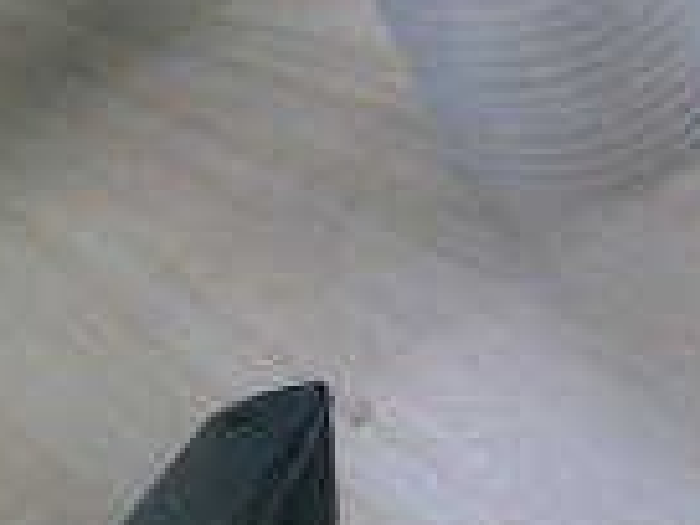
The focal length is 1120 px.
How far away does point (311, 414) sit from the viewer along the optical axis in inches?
4.03

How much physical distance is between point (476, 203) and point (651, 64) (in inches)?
2.00

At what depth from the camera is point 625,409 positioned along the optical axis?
0.19 m

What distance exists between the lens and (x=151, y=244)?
27.9cm

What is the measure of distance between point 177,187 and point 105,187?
0.90 inches

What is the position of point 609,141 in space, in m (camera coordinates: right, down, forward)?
(0.051, -0.024, 0.218)

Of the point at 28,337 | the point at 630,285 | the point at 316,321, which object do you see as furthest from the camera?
the point at 28,337

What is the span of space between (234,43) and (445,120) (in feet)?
0.34

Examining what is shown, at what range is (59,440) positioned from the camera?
0.25 meters

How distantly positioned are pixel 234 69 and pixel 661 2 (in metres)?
0.14

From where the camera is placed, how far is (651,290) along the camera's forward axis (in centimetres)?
20.8

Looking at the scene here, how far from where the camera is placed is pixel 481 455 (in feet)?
0.66

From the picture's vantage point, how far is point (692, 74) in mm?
216

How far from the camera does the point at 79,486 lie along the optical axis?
0.24 m

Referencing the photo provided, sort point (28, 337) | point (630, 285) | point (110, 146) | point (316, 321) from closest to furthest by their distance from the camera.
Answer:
point (630, 285)
point (316, 321)
point (28, 337)
point (110, 146)

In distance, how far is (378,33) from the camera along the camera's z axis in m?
0.30

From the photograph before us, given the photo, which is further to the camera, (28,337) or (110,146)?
(110,146)

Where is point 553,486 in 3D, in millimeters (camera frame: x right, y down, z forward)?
(35, 39, 189)

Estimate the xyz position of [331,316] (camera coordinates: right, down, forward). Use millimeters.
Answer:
(-3, 12, 238)

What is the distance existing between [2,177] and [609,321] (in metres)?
0.19

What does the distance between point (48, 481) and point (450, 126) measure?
0.364 ft

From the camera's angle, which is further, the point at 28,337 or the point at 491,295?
the point at 28,337
